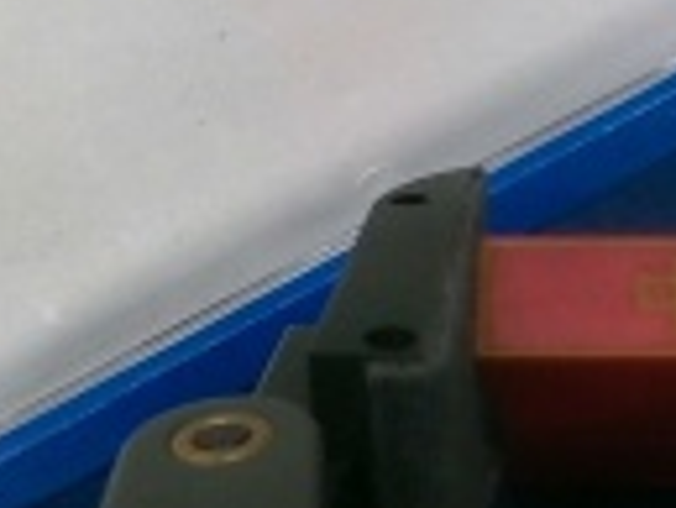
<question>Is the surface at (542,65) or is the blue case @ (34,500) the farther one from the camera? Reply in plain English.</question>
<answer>Comparing how far the surface at (542,65) and the blue case @ (34,500) are from the camera, the farther is the surface at (542,65).</answer>
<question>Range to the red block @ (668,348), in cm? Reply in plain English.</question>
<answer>The depth of the red block @ (668,348) is 8.5 cm.</answer>
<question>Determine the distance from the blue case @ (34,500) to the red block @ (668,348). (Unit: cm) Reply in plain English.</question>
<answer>The distance from the blue case @ (34,500) to the red block @ (668,348) is 7.9 cm.</answer>
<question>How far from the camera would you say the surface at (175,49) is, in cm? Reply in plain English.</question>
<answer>The distance from the camera to the surface at (175,49) is 17.6 cm.</answer>
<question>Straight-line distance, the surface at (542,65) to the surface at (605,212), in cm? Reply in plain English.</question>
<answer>The surface at (542,65) and the surface at (605,212) are 3.4 cm apart.</answer>
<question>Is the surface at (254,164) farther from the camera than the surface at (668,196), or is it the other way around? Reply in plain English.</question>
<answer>Comparing the surface at (668,196) and the surface at (254,164), the more distant object is the surface at (254,164).</answer>
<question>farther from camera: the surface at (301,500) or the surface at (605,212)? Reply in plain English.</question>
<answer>From the camera's viewpoint, the farther of the surface at (301,500) and the surface at (605,212) is the surface at (605,212).</answer>
